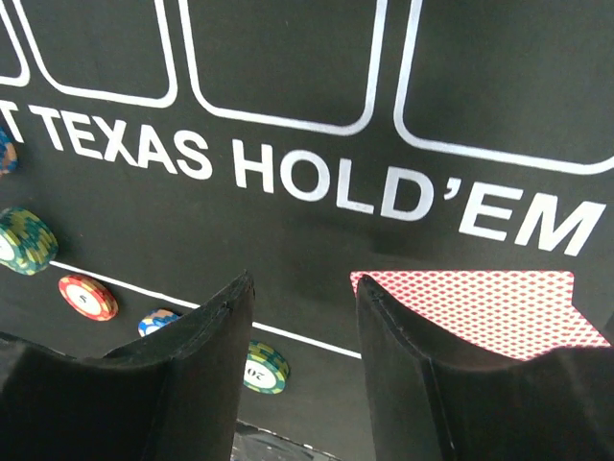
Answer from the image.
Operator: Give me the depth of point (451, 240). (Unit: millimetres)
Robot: Close to 148 millimetres.
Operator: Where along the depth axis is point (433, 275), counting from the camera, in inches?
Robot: It's about 6.3 inches away.
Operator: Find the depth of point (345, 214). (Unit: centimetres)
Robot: That's 15.7 centimetres.
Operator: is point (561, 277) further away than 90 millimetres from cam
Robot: yes
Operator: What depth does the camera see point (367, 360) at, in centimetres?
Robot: 12.2 centimetres from the camera.
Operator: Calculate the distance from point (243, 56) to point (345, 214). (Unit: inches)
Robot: Approximately 2.8 inches.
